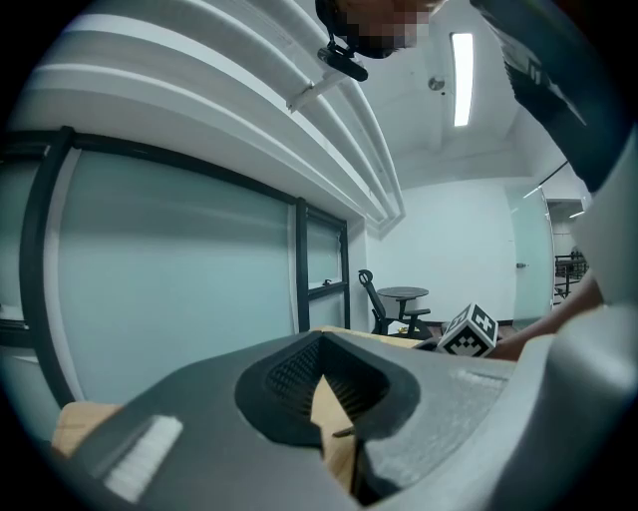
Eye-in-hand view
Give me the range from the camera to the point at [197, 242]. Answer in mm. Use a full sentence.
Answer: The camera is separated from the point at [197, 242] by 682 millimeters.
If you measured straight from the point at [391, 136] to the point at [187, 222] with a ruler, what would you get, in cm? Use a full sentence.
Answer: The real-world distance between the point at [391, 136] and the point at [187, 222] is approximately 290.9 centimeters.
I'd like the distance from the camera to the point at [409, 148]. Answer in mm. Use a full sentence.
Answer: The point at [409, 148] appears at a camera distance of 2208 millimeters.
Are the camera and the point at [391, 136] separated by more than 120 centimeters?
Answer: Yes.
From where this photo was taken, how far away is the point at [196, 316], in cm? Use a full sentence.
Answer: Measured from the camera, the point at [196, 316] is 64.1 centimeters away.
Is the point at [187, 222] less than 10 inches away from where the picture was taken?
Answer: No.
